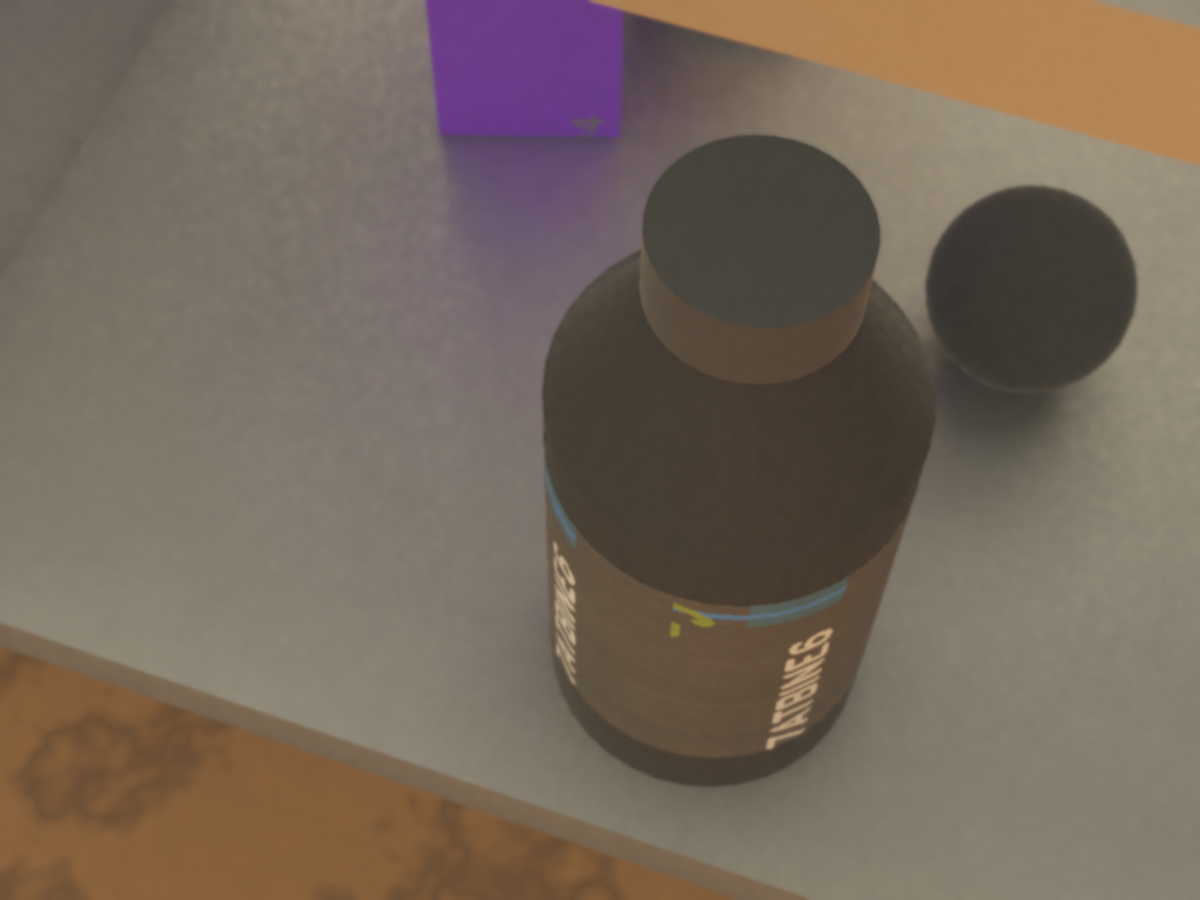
Tell me how far into the scene the point at (x=10, y=640) sits, measured from the camera. (Unit: meters)
0.359
Tell me how far into the scene the bottle at (x=729, y=465) sits, measured from the camera. (Unit: meters)
0.252
Tell me how far into the scene the ball at (x=1031, y=289) sits, measured from the camera. (Unit: meters)
0.346
Tell me how far into the scene the point at (x=938, y=338) sits, measured from the camera. (Unit: meters)
0.366
Tell me how far into the scene the point at (x=879, y=724) sits, measured from the camera. (Unit: meters)
0.343
Tell me how far into the scene the point at (x=211, y=64) sits, measured from the camera. (Unit: meters)
0.417
Is the point at (x=1143, y=565) more than 0.8m from where the picture was taken? Answer yes or no.
no
